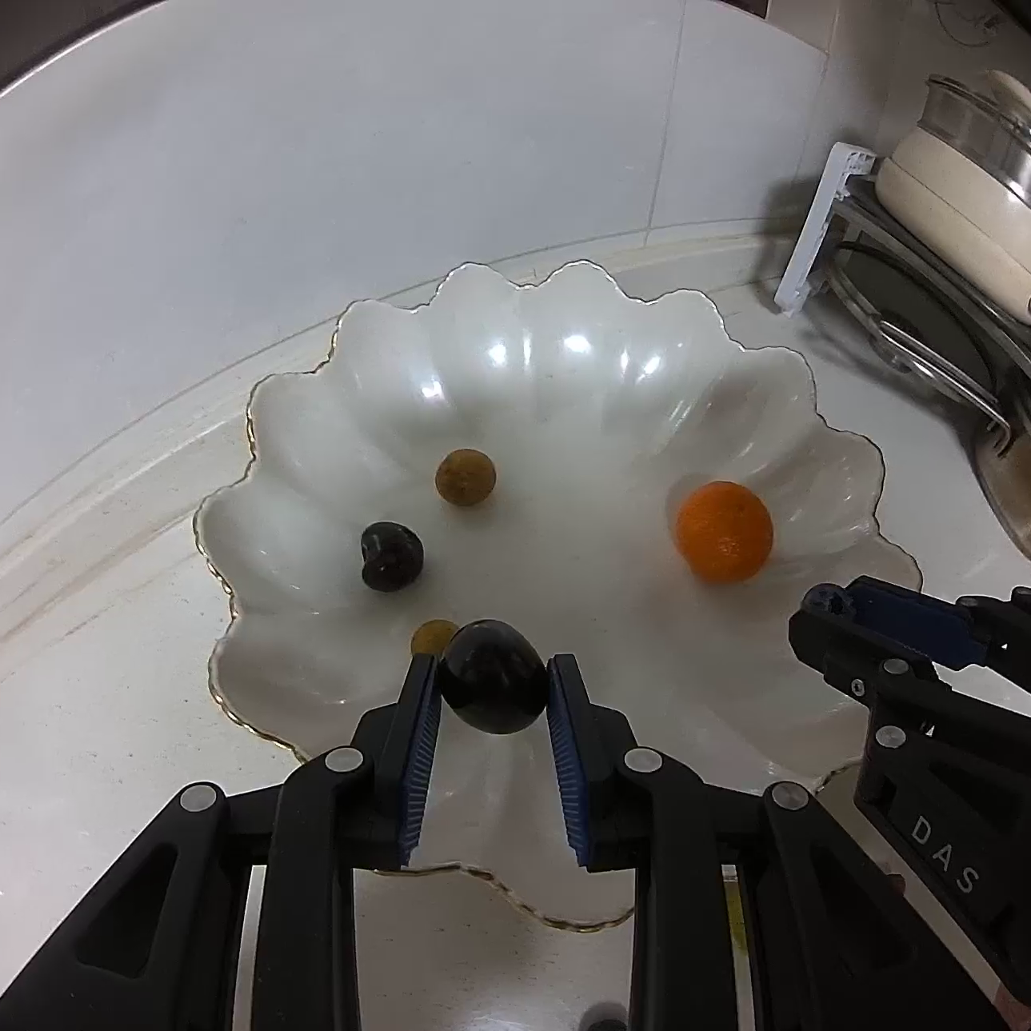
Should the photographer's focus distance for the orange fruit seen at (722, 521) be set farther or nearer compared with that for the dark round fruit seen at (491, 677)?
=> farther
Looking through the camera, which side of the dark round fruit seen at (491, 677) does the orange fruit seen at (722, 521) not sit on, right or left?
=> left
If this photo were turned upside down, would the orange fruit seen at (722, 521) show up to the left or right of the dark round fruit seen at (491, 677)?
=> left
